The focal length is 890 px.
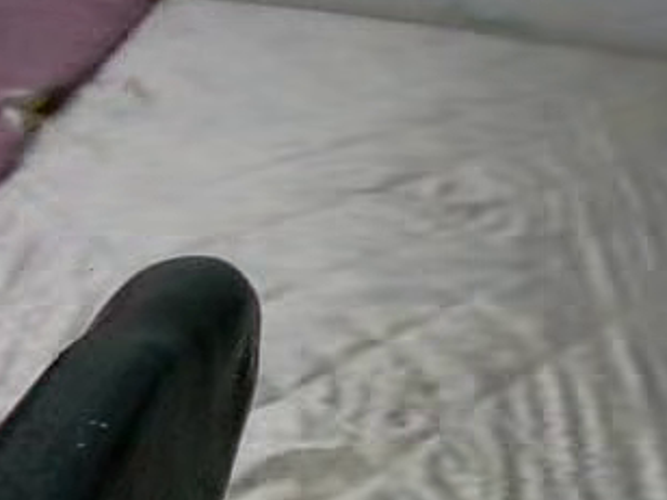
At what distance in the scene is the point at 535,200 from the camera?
87.8cm

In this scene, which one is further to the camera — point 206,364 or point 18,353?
point 18,353

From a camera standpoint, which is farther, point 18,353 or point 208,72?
point 208,72

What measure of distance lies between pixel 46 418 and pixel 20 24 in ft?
3.557

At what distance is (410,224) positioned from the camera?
0.824 meters

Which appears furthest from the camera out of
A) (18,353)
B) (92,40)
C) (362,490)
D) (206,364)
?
(92,40)

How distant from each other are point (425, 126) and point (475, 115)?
2.99 inches

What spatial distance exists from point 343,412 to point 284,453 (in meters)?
0.055

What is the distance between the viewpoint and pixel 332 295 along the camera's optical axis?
0.721 meters

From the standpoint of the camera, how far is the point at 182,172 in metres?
0.878

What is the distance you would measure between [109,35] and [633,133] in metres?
0.641

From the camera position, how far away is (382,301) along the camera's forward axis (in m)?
0.718

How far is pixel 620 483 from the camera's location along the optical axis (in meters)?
0.558

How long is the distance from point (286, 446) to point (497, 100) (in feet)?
2.106

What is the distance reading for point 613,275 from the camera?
0.771 m

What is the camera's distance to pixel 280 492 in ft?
1.798

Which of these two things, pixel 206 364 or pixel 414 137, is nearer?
pixel 206 364

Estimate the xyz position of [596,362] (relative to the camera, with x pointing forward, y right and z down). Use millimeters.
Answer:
(667, 206, 88)

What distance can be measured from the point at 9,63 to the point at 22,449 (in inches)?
38.77

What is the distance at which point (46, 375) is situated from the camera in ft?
0.258

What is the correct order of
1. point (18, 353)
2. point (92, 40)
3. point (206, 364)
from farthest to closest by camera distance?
point (92, 40), point (18, 353), point (206, 364)

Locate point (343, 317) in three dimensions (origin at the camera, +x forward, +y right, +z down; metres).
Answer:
(0.699, 0.009, 0.053)

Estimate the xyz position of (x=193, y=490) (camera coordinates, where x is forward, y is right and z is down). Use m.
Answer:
(0.087, -0.013, 0.023)
